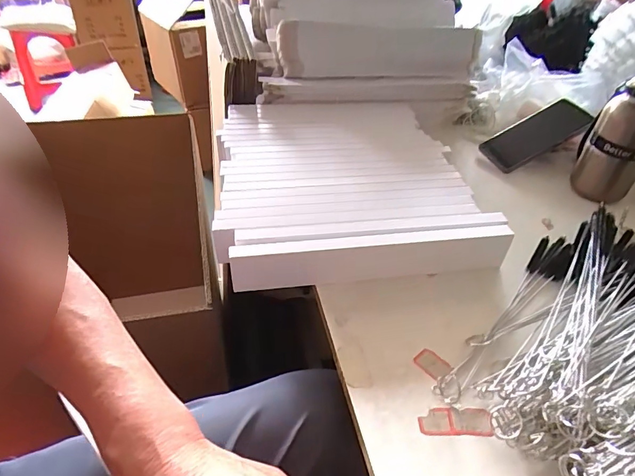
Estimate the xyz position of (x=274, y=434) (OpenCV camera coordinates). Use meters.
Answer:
(-0.037, 0.170, 0.362)

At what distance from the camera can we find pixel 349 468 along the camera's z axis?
35.7 cm

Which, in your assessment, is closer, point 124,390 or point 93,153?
point 124,390

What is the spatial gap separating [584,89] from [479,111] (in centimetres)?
16.6

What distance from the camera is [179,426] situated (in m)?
0.266

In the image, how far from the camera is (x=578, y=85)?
702 mm

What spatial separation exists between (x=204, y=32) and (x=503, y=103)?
147.4 centimetres

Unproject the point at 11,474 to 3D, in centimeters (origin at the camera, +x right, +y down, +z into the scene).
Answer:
(-24.8, 19.2, 34.0)

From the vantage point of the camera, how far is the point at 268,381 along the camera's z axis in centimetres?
41.5

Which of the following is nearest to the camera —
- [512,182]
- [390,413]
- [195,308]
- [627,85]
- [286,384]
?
[390,413]

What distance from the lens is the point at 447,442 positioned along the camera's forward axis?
335mm

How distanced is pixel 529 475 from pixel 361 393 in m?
0.139

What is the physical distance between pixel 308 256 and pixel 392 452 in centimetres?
19.5

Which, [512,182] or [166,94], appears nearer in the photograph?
[512,182]

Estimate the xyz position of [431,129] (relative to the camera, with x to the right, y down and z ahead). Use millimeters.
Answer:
(201, -191, 735)

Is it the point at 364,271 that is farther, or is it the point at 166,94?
the point at 166,94

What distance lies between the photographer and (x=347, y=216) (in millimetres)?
471

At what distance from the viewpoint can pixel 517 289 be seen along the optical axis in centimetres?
45.1

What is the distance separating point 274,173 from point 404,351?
0.902ft

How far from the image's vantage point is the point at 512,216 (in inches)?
21.87

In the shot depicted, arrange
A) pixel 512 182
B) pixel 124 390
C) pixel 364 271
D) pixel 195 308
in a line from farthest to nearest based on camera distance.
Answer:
1. pixel 195 308
2. pixel 512 182
3. pixel 364 271
4. pixel 124 390

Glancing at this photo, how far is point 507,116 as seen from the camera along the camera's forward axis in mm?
728

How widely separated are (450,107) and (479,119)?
0.084m
